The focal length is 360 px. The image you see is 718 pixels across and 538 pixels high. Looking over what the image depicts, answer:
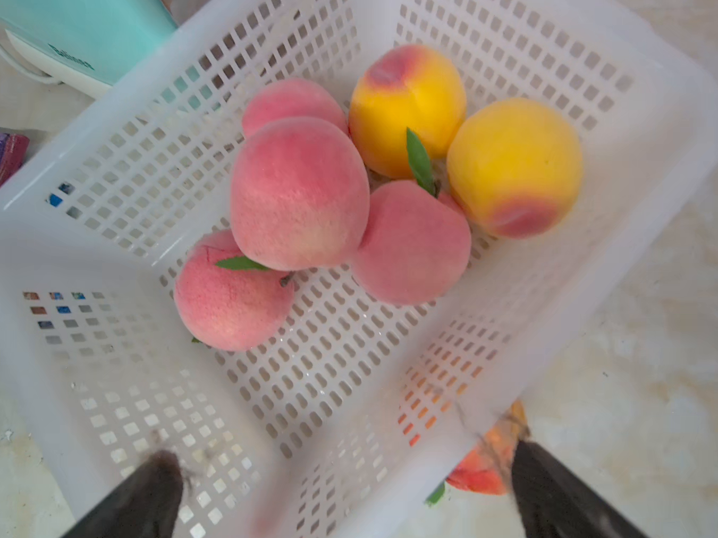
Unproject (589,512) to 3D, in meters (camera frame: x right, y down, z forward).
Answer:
(0.045, 0.044, 0.072)

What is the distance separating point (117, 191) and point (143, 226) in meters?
0.03

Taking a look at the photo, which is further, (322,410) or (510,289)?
(322,410)

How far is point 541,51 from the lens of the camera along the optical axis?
0.23m

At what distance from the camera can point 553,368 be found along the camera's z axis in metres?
0.26

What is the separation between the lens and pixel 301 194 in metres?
0.17

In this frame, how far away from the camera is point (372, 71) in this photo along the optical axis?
0.24 m

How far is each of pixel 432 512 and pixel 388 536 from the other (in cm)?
10.9

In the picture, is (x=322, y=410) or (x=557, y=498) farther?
(x=322, y=410)

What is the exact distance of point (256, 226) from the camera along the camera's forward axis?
0.577 feet

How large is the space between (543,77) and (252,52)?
0.20 meters

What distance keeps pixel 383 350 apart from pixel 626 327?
173 millimetres

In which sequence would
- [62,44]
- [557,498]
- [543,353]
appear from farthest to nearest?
[62,44]
[543,353]
[557,498]

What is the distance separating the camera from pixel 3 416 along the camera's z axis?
276 millimetres

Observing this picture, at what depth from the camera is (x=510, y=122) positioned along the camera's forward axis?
0.21 meters

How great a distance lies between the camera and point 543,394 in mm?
255

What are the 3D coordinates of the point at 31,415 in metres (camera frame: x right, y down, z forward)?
(-0.161, 0.067, 0.170)

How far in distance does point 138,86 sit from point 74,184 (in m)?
0.07

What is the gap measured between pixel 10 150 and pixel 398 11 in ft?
1.19

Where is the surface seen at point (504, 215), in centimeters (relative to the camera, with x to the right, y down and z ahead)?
(8.7, -3.1, 22.0)

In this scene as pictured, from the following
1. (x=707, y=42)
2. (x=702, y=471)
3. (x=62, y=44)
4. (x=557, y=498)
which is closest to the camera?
(x=557, y=498)

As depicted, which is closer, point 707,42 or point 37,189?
point 37,189

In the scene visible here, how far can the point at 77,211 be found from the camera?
229 mm
